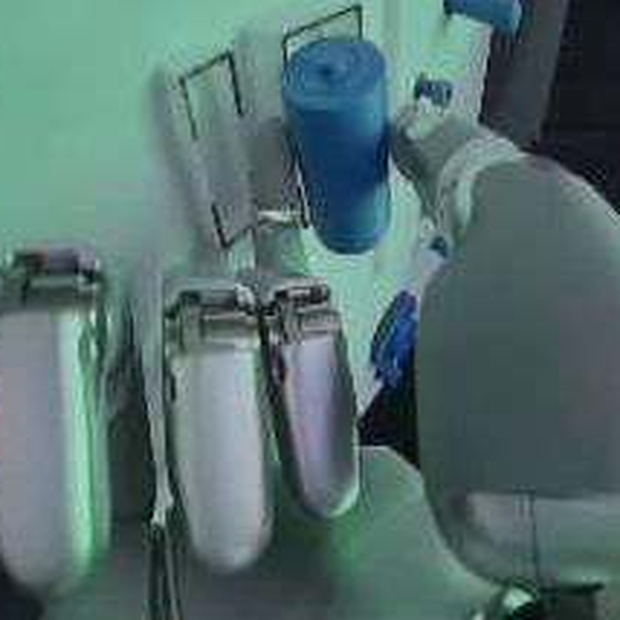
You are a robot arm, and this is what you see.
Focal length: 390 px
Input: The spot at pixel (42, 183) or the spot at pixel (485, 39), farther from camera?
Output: the spot at pixel (485, 39)
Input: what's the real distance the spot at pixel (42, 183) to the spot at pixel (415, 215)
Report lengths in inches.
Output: 9.6 in
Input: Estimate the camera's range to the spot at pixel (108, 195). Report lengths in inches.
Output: 4.4 in
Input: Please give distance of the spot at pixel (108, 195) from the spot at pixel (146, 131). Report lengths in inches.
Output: 0.8 in
